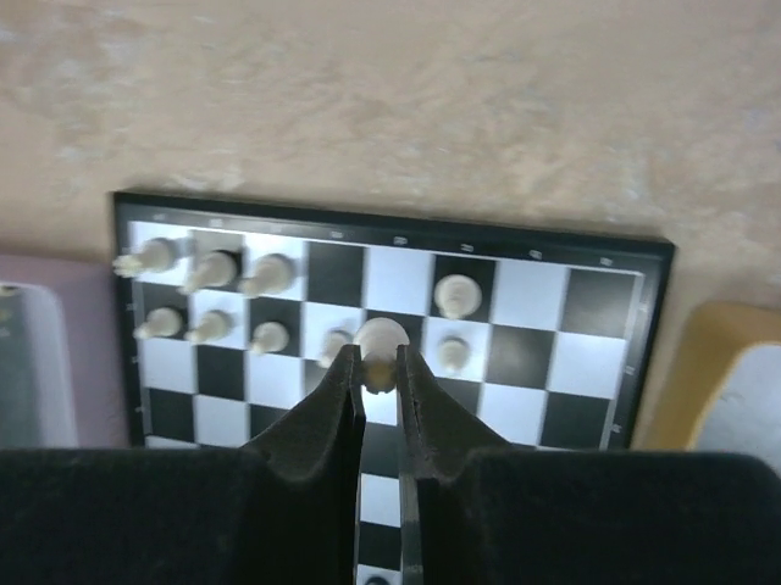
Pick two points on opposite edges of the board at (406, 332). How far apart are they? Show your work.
Physical span ≈ 27.7 cm
Edges: (120, 318), (650, 344)
Span in the image = √((650 − 120)² + (344 − 318)²) = 531 px
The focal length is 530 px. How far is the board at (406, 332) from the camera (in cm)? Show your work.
Depth = focal length × physical span / span in the image = 530 × 27.7 / 531 = 27.6 cm
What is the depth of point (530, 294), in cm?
25.1
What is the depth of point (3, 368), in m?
0.337
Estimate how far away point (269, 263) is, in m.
0.263
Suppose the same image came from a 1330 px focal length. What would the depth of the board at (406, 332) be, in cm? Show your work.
Depth = focal length × physical span / span in the image = 1330 × 27.7 / 531 = 69.4 cm
